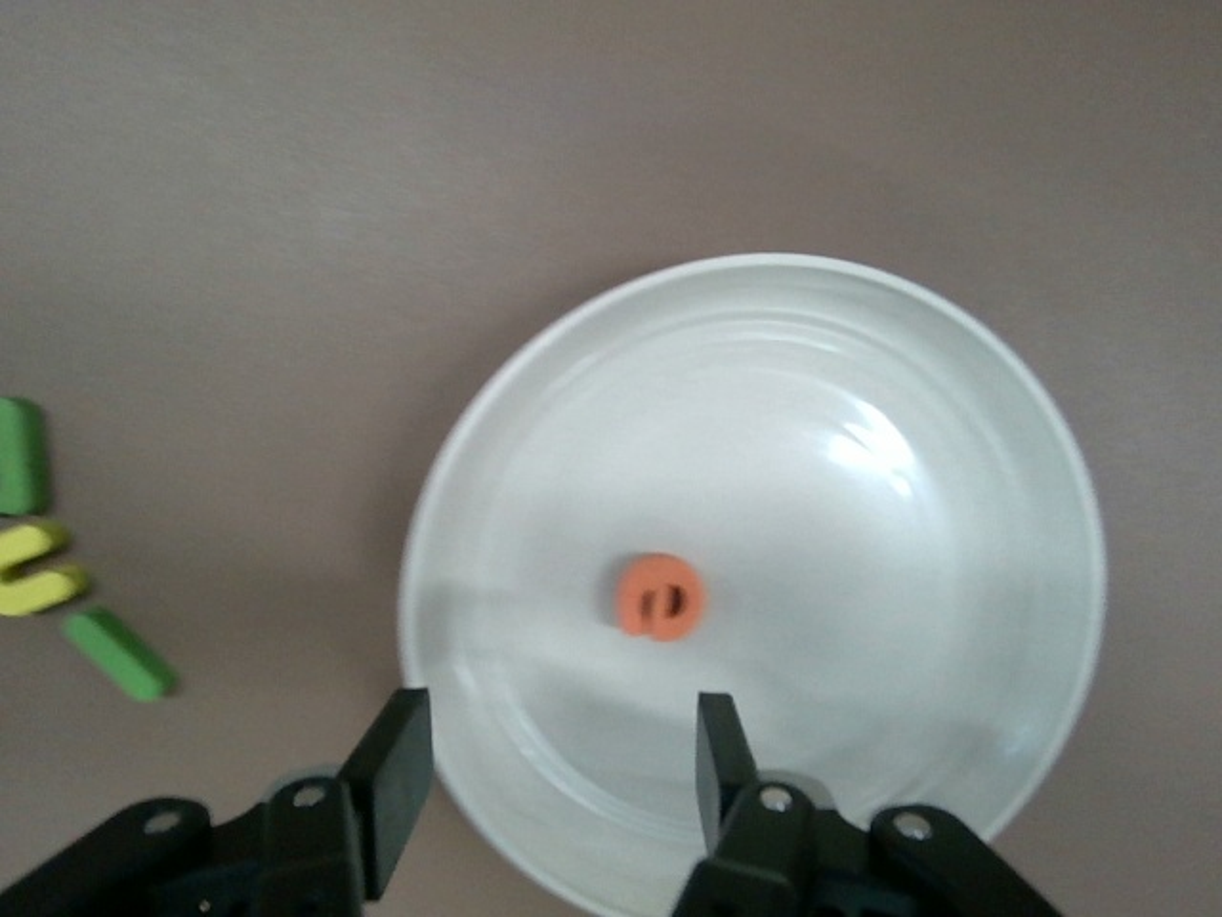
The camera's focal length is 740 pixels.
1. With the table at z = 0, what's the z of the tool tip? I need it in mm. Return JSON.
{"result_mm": 64}
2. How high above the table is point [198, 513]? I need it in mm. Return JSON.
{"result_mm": 0}
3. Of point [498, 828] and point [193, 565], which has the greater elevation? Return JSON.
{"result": "point [498, 828]"}
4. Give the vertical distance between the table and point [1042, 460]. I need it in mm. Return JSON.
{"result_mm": 22}
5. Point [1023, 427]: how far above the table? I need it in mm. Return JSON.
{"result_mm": 21}
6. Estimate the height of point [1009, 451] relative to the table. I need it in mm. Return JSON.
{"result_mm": 17}
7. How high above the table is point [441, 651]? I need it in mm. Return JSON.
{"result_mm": 18}
